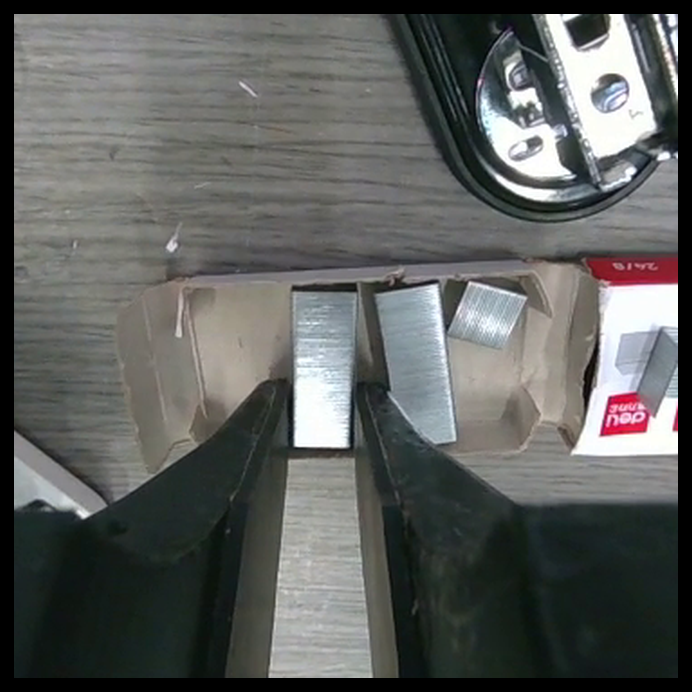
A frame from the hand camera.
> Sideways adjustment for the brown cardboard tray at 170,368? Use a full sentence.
The lateral move that lines the hand up with the brown cardboard tray at 170,368 is 0.031m left.
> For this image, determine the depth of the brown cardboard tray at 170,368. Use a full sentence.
Along the camera's viewing axis, the brown cardboard tray at 170,368 is 0.145m out.
